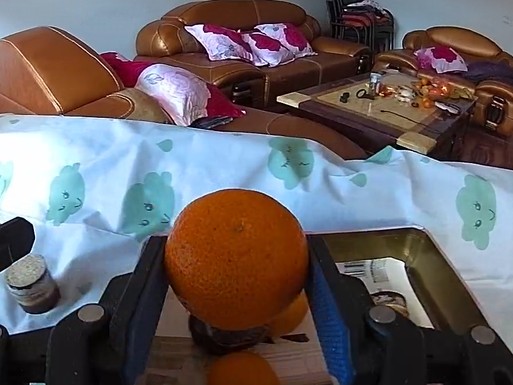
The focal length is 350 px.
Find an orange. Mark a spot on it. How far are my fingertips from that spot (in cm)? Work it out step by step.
Where the fingertips would meet: at (236, 251), depth ~ 12.9 cm
Orange: at (236, 252), depth ~ 9.7 cm
Ahead = object depth - fingertip depth = 9.7 - 12.9 = -3.2 cm
Right of the fingertips ~ 0.0 cm
Down from the fingertips ~ -0.9 cm
Total distance = sqrt(ahead**2 + right**2 + down**2) = sqrt((-3.2)**2 + 0.0**2 + (-0.9)**2) = 3.3 cm
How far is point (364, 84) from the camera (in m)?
1.973
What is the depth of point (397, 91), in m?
1.862
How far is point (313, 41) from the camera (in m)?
3.370
